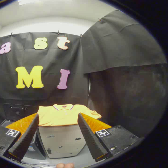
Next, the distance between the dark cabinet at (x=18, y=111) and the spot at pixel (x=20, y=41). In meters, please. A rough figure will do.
About 1.11 meters, straight-line.
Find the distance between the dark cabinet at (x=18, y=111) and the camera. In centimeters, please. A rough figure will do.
Depth: 44 centimeters.
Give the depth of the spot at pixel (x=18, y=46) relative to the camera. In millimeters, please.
It's 612 millimeters away.
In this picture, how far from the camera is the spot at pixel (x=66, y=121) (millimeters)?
I'd estimate 375 millimeters.
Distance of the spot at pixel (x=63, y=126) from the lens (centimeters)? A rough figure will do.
Roughly 36 centimeters.
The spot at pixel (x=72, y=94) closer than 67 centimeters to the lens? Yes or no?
No
